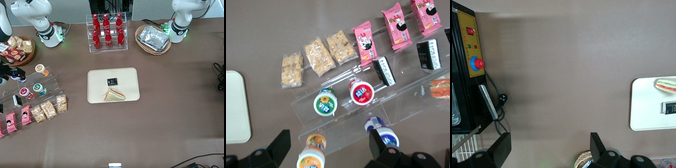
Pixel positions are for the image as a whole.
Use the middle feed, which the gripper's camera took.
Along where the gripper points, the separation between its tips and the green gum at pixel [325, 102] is 158 millimeters.
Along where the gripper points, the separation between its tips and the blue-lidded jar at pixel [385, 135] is 101 millimeters.
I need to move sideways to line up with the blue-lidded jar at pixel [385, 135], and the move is 99 millimeters to the right.
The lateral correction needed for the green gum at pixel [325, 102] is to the left.
